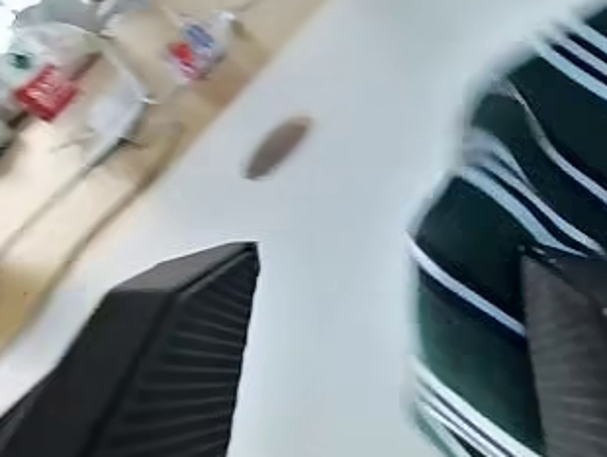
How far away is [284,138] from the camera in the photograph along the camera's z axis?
36.1 cm

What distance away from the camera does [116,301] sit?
77 mm

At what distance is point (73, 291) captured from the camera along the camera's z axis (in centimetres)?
43.6

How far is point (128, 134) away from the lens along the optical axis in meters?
0.658

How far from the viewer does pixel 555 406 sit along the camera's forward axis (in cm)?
8.1

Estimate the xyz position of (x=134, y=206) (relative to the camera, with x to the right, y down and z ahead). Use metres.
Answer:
(-0.126, -0.016, 0.477)

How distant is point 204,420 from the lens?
81 millimetres

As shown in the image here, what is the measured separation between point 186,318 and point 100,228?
43.9cm

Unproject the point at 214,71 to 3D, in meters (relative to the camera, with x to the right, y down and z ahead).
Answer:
(-0.083, -0.150, 0.588)

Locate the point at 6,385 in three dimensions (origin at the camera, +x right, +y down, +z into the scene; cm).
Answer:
(-17.9, 9.6, 40.0)

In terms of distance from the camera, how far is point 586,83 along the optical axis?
139 millimetres

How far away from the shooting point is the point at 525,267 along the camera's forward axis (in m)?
0.092

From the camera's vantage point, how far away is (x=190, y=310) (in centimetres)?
7.7
